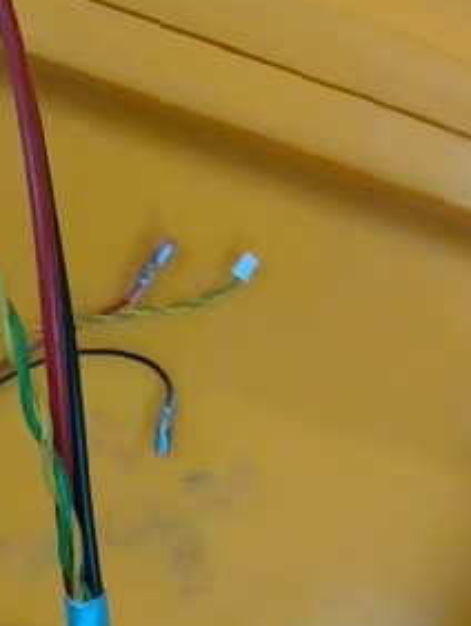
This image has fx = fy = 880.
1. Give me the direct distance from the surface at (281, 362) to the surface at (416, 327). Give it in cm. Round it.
Looks like 4 cm.
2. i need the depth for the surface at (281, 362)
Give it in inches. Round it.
Depth: 11 in.
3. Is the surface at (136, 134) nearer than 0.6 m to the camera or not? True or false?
true
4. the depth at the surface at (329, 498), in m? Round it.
About 0.30 m.
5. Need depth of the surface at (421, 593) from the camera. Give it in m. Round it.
The surface at (421, 593) sits about 0.32 m away.
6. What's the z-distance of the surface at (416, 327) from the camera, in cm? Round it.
Looks like 29 cm.
